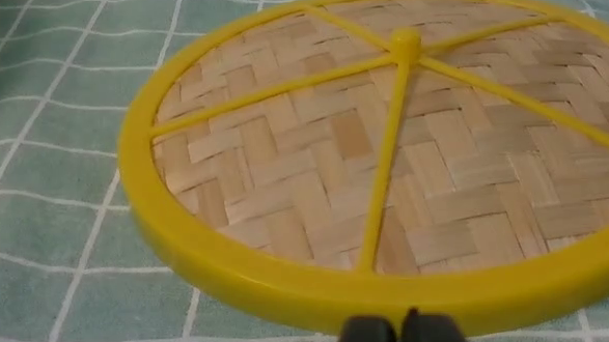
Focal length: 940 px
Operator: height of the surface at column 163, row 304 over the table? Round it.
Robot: 0 centimeters
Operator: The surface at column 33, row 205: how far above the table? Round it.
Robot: 0 centimeters
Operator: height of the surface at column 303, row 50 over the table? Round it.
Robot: 2 centimeters
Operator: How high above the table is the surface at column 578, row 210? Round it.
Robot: 2 centimeters
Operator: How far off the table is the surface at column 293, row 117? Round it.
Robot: 2 centimeters
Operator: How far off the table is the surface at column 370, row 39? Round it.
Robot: 3 centimeters
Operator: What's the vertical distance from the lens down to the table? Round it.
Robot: 25 centimeters
